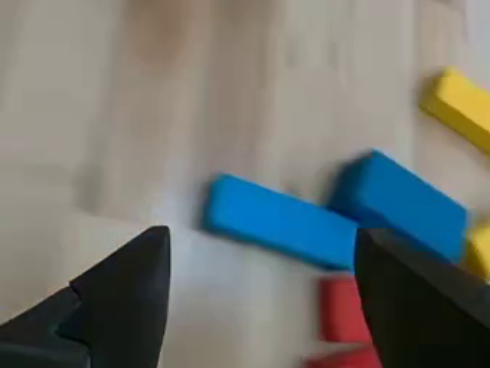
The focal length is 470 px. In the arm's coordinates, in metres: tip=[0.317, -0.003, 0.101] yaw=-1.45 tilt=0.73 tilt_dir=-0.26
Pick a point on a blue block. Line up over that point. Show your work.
Blue block: pixel (253, 214)
Where the gripper would land: (163, 281)
Gap right in the picture ≈ 0.036 m
Gap up in the picture ≈ 0.029 m
Picture right, in the arm's axes = (cos(yaw), sin(yaw)) = (cos(-1.45), sin(-1.45)) = (0.121, -0.993)
Picture up, in the arm's axes = (-sin(yaw), cos(yaw)) = (0.993, 0.121)
Move = gap right × picture right + gap up × picture up = 0.036 × (0.121, -0.993) + 0.029 × (0.993, 0.121) = (0.033, -0.032) m
Target = tip + move = (0.317, -0.003) + (0.033, -0.032) = (0.350, -0.035) m
Length of the move = √(0.033² + (-0.032)²) = 0.046 m
Lined up before moving (within 0.02 m)? 0.046 ≥ 0.02, so no
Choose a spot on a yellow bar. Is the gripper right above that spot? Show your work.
Yellow bar: pixel (460, 104)
Where the gripper would land: (163, 281)
Gap right in the picture ≈ 0.166 m
Gap up in the picture ≈ 0.103 m
Picture right, in the arm's axes = (cos(yaw), sin(yaw)) = (cos(-1.45), sin(-1.45)) = (0.121, -0.993)
Picture up, in the arm's axes = (-sin(yaw), cos(yaw)) = (0.993, 0.121)
Move = gap right × picture right + gap up × picture up = 0.166 × (0.121, -0.993) + 0.103 × (0.993, 0.121) = (0.122, -0.152) m
Target = tip + move = (0.317, -0.003) + (0.122, -0.152) = (0.439, -0.155) m
Length of the move = √(0.122² + (-0.152)²) = 0.195 m
Lined up (within 0.02 m)? 0.195 ≥ 0.02, so no
